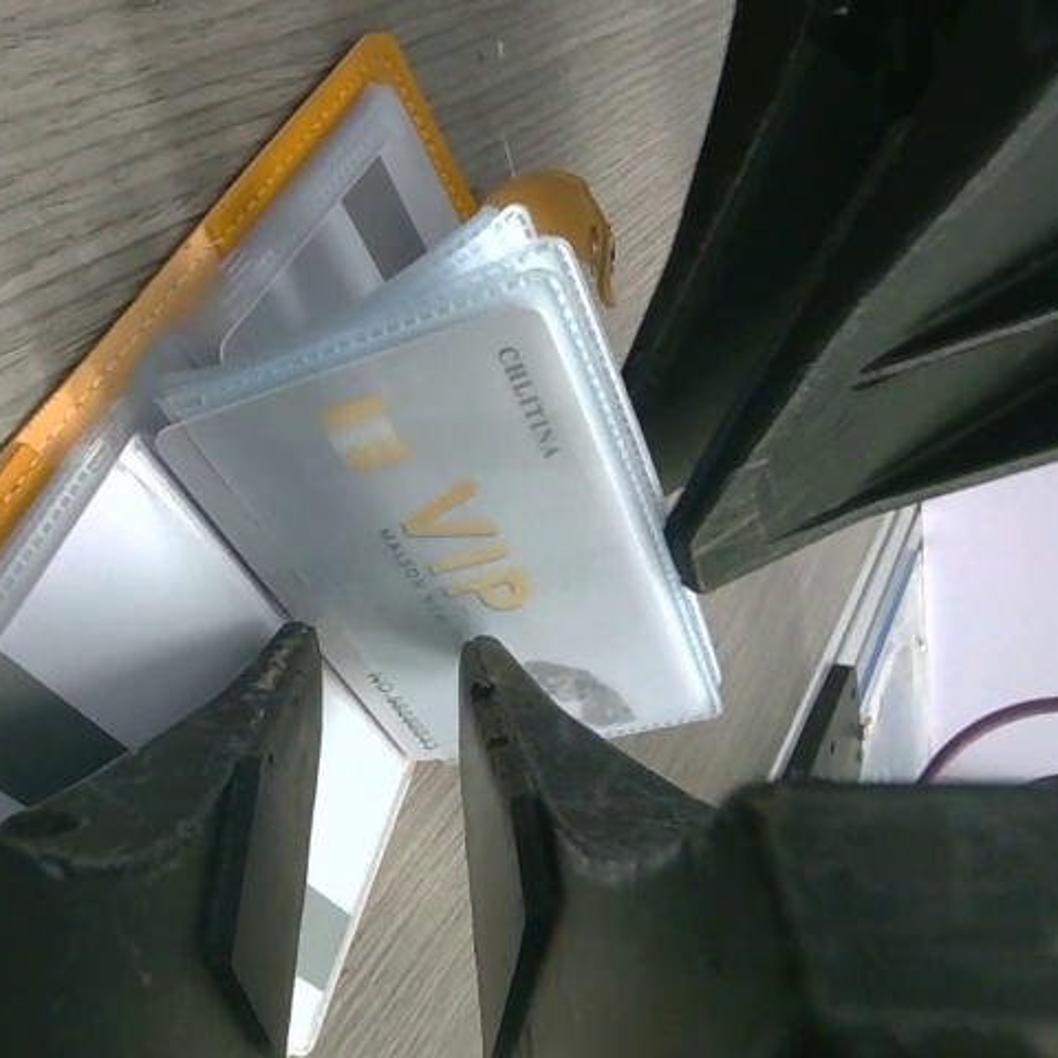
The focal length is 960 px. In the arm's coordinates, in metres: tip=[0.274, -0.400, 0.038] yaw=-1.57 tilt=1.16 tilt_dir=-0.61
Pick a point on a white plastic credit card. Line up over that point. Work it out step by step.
White plastic credit card: at (358, 739)
Where the gripper would land: (376, 648)
Error right in the image ≈ 0.011 m
Error up in the image ≈ -0.018 m
Image right, in the arm's axes = (cos(yaw), sin(yaw)) = (cos(-1.57), sin(-1.57)) = (0.001, -1.000)
Image up, in the arm's axes = (-sin(yaw), cos(yaw)) = (1.000, 0.001)
Move = error right × image right + error up × image up = 0.011 × (0.001, -1.000) + (-0.018) × (1.000, 0.001) = (-0.018, -0.011) m
Target = tip + move = (0.274, -0.400) + (-0.018, -0.011) = (0.256, -0.411) m
Distance to move = √((-0.018)² + (-0.011)²) = 0.021 m
Already lined up (within 0.02 m)? 0.021 ≥ 0.02, so no
